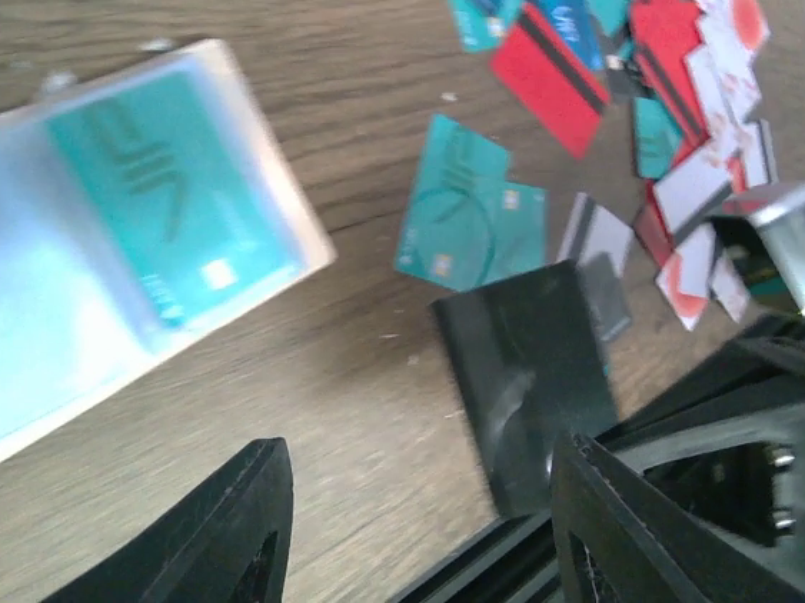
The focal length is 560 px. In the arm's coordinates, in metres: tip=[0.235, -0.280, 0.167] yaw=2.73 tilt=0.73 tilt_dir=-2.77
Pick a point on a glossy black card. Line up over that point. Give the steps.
Glossy black card: pixel (519, 337)
Where the gripper would land: (215, 369)
Offset right in the image ~ 0.081 m
Offset up in the image ~ 0.015 m
Image right, in the arm's axes = (cos(yaw), sin(yaw)) = (cos(2.73), sin(2.73)) = (-0.916, 0.400)
Image up, in the arm's axes = (-sin(yaw), cos(yaw)) = (-0.400, -0.916)
Move = offset right * image right + offset up * image up = 0.081 * (-0.916, 0.400) + 0.015 * (-0.400, -0.916) = (-0.080, 0.019) m
Target = tip + move = (0.235, -0.280) + (-0.080, 0.019) = (0.155, -0.261) m
Distance to move = sqrt((-0.080)**2 + 0.019**2) = 0.082 m
Lined up before the move (within 0.02 m)? 0.082 >= 0.02, so no
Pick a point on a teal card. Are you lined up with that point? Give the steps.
Teal card: pixel (199, 235)
Where the gripper would land: (215, 369)
Offset right in the image ~ -0.010 m
Offset up in the image ~ 0.053 m
Image right, in the arm's axes = (cos(yaw), sin(yaw)) = (cos(2.73), sin(2.73)) = (-0.916, 0.400)
Image up, in the arm's axes = (-sin(yaw), cos(yaw)) = (-0.400, -0.916)
Move = offset right * image right + offset up * image up = -0.010 * (-0.916, 0.400) + 0.053 * (-0.400, -0.916) = (-0.012, -0.053) m
Target = tip + move = (0.235, -0.280) + (-0.012, -0.053) = (0.223, -0.333) m
Distance to move = sqrt((-0.012)**2 + (-0.053)**2) = 0.054 m
Lined up (within 0.02 m)? 0.054 >= 0.02, so no
